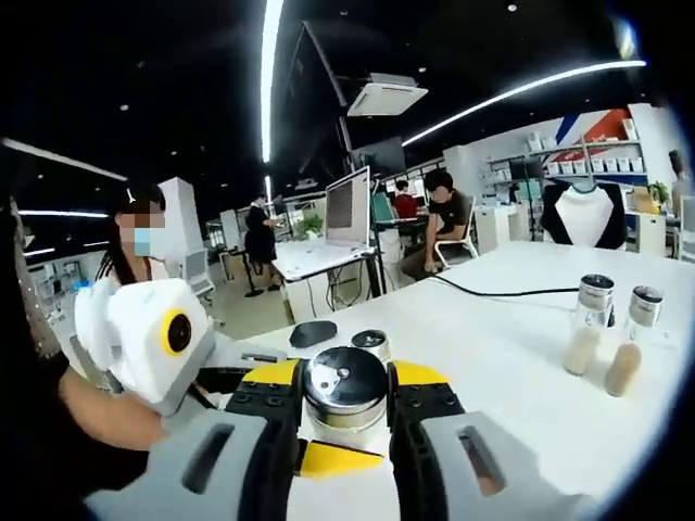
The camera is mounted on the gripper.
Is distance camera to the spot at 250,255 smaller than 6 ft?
No.
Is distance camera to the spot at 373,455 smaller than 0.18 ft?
No.
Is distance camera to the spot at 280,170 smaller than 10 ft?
No.
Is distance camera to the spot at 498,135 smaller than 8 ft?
No.
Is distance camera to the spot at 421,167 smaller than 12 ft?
No.
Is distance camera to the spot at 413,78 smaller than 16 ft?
Yes.
